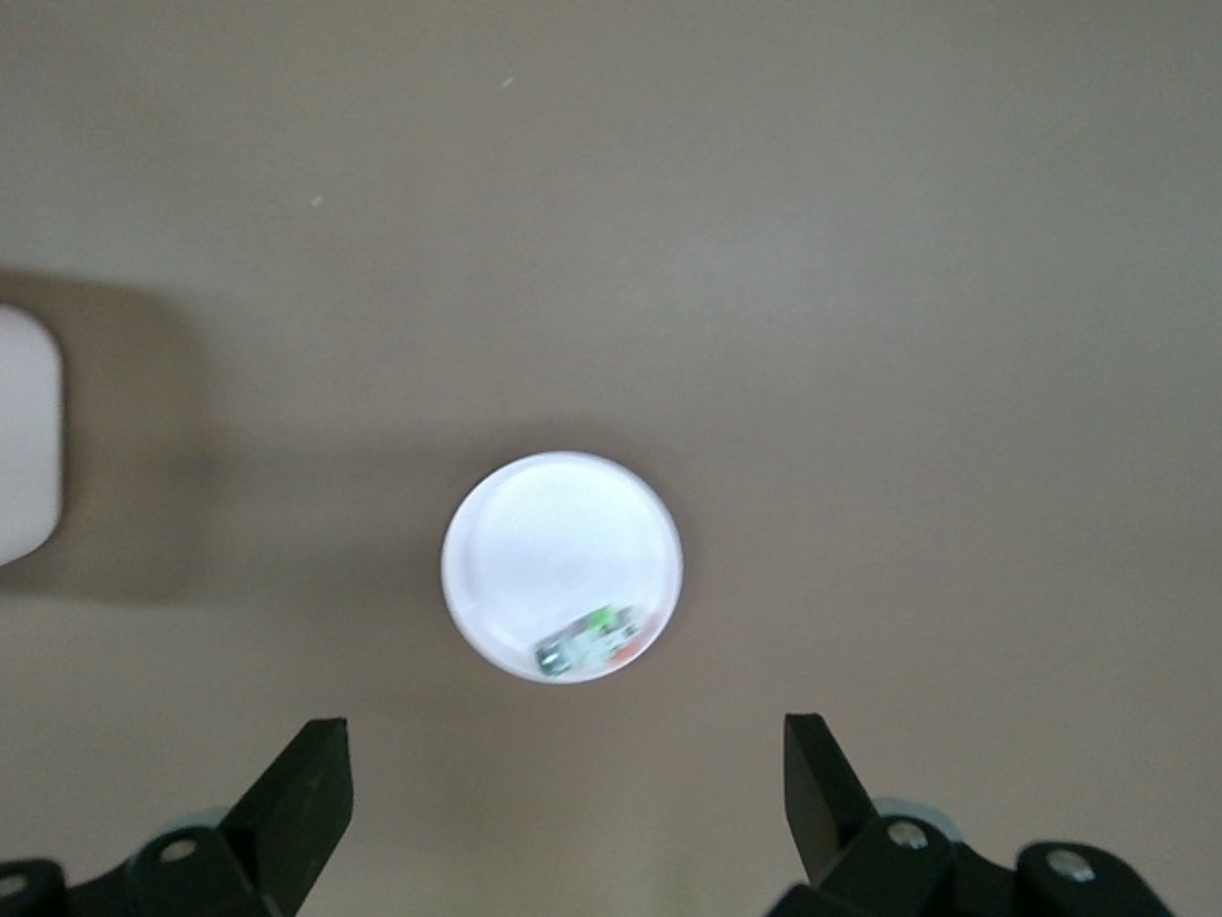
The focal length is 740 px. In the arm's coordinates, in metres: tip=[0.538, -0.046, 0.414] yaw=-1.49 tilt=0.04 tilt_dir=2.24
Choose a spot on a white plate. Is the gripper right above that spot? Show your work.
White plate: at (562, 535)
Where the gripper would land: (615, 462)
Gap right in the picture ≈ -0.042 m
Gap up in the picture ≈ -0.058 m
Picture right, in the arm's axes = (cos(yaw), sin(yaw)) = (cos(-1.49), sin(-1.49)) = (0.081, -0.997)
Picture up, in the arm's axes = (-sin(yaw), cos(yaw)) = (0.997, 0.081)
Move = gap right × picture right + gap up × picture up = -0.042 × (0.081, -0.997) + (-0.058) × (0.997, 0.081) = (-0.061, 0.037) m
New position = tip + move = (0.538, -0.046) + (-0.061, 0.037) = (0.477, -0.009) m
Length of the move = √((-0.061)² + 0.037²) = 0.071 m
Lined up (within 0.02 m)? 0.071 ≥ 0.02, so no
